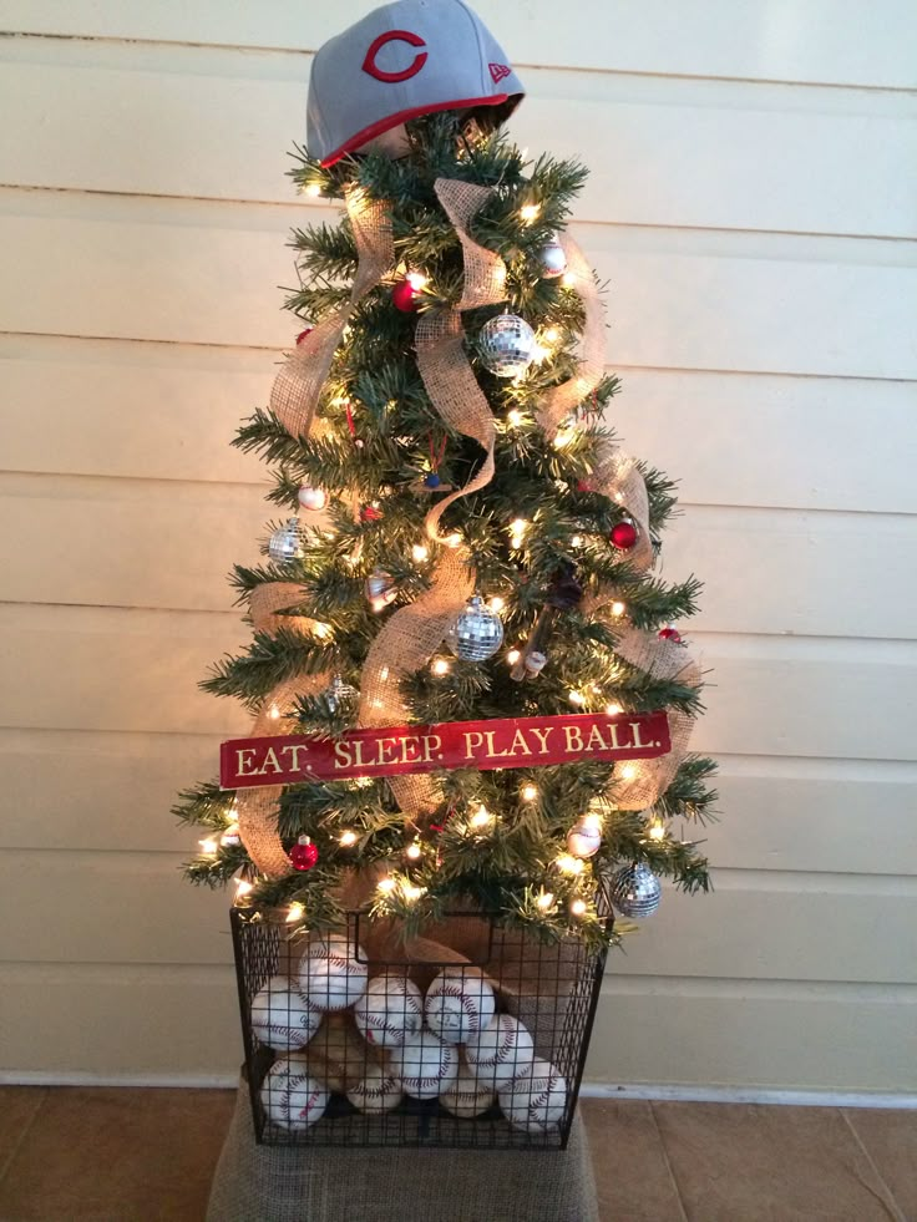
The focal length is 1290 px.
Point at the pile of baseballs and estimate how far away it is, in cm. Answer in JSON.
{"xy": [396, 1044], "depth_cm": 126.1}
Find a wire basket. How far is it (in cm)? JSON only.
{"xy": [411, 1030], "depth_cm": 126.2}
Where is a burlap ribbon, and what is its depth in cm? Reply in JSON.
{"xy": [469, 422], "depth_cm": 113.1}
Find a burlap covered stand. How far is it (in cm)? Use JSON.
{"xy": [398, 1184], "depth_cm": 132.2}
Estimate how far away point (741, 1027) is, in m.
1.71
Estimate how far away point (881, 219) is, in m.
1.52
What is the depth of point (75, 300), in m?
1.50
